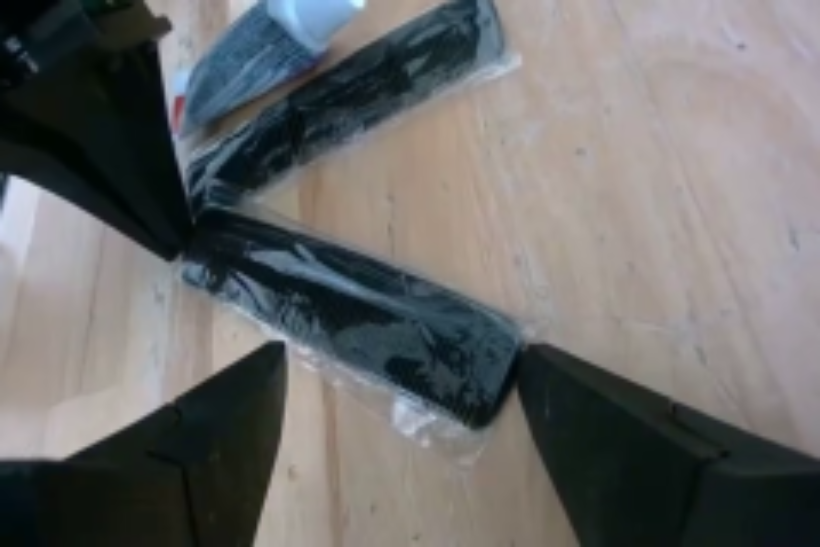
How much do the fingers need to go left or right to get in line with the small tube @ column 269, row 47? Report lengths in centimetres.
left by 3.8 centimeters
